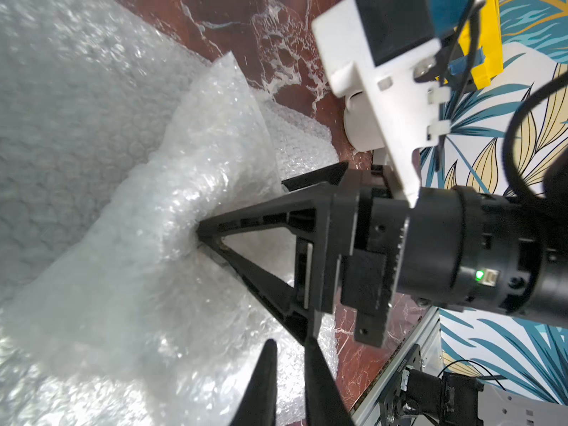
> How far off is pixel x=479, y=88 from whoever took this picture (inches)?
22.2 inches
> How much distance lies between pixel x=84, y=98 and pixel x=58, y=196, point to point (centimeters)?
5.7 centimeters
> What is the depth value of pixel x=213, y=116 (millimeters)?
131 millimeters
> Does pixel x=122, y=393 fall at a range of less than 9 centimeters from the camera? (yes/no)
no
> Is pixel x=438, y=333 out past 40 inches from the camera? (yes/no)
no
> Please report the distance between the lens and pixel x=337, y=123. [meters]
0.357 meters
